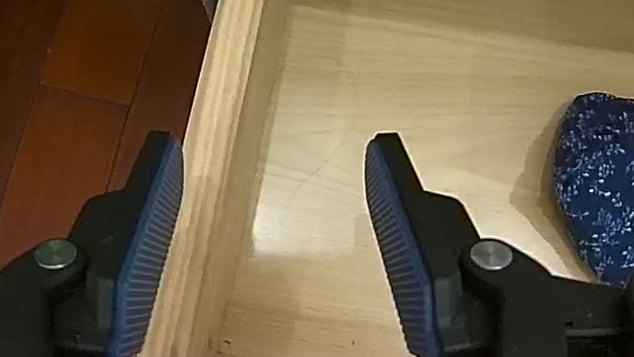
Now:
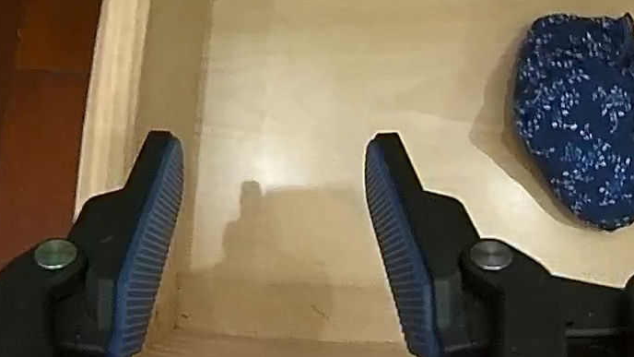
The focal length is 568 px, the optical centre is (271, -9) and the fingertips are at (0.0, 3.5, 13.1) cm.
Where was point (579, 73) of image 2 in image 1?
[616, 147]
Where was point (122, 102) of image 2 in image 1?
[222, 134]
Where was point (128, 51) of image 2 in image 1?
[233, 86]
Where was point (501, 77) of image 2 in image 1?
[543, 146]
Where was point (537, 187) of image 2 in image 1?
[565, 248]
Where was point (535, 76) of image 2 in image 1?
[577, 146]
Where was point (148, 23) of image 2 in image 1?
[251, 62]
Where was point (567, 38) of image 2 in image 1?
[606, 115]
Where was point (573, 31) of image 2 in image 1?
[611, 110]
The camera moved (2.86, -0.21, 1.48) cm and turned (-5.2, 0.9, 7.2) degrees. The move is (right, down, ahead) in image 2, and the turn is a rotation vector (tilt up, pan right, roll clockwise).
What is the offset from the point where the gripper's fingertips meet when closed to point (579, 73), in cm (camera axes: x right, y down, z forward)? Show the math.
Match in image 1: (616, 147)
Lens distortion: too large to triangulate
Depth by eye ~ 18.2 cm
Right of the camera ~ 11.1 cm
Down from the camera ~ 3.0 cm
Offset = (right, down, depth) - fingertips = (11.1, 3.0, 18.2) - (0.0, 3.5, 13.1) = (11.1, -0.5, 5.1) cm
Between the fingers? no
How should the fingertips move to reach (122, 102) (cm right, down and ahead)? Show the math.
Match in image 1: (222, 134)
Lens distortion: small
Corrected for the turn = (222, 134) rotated by (5.2, -0.9, -7.2) degrees = (229, 86)
Shift in x = 229 - 122 = 107 px
Pixels from centre = 229 - 271 = -42 px
Depth = (focal length * move right - pixels from centre * move ahead) / shift = (568 * 2.86 - (-42) * 1.48) / 107 = (1624.48 - (-62.16)) / 107 = 1686.64 / 107 = 15.8 cm
Right of the camera ~ -4.3 cm
Down from the camera ~ 3.2 cm
Offset = (right, down, depth) - fingertips = (-4.3, 3.2, 15.8) - (0.0, 3.5, 13.1) = (-4.3, -0.3, 2.7) cm
Between the fingers? no
